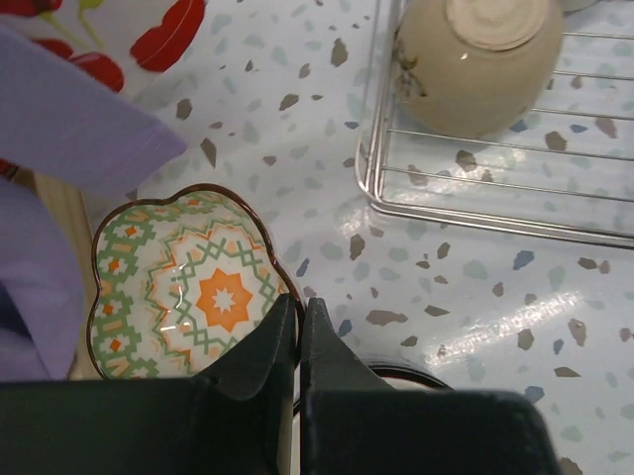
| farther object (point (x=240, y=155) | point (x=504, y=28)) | Point (x=240, y=155). |
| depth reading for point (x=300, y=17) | 328 mm. |
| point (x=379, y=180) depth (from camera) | 311 mm. |
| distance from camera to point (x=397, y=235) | 307 mm. |
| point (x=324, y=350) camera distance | 89 mm. |
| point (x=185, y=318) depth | 176 mm. |
